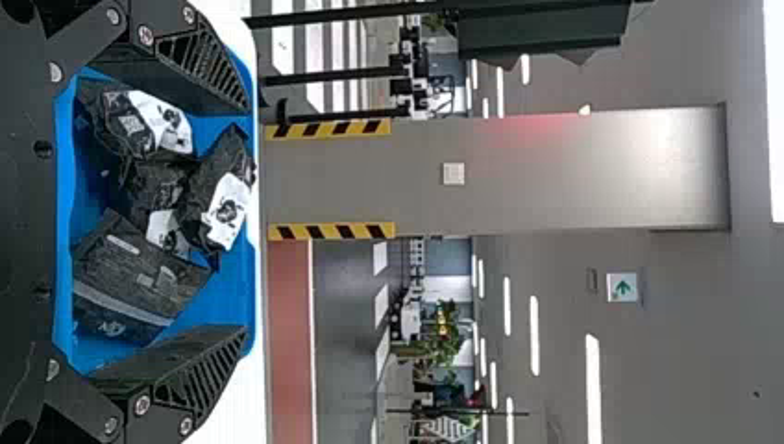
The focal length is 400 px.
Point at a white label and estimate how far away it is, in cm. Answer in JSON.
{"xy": [224, 217], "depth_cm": 38.9}
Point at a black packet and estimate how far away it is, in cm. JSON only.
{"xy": [137, 283], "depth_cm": 30.6}
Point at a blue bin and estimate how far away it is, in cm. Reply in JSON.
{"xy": [224, 300], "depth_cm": 43.7}
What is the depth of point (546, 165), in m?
2.329
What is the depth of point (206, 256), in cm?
40.2
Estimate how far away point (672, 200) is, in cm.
224.3
